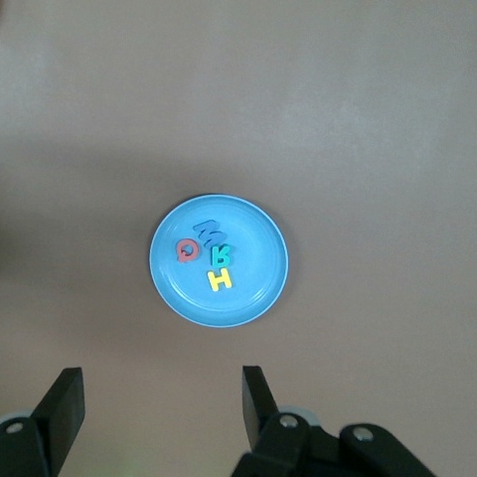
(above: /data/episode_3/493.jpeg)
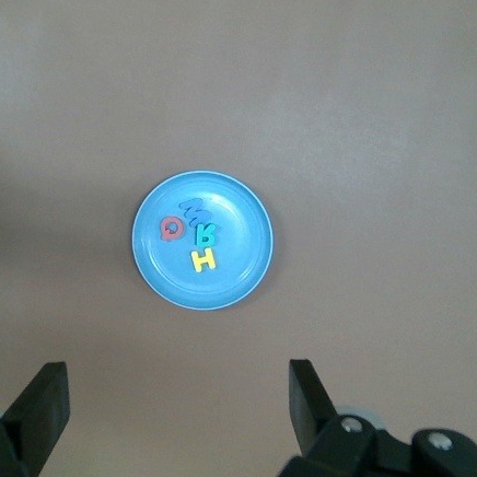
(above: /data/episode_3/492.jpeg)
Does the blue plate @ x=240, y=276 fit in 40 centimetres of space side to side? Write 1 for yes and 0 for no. 1
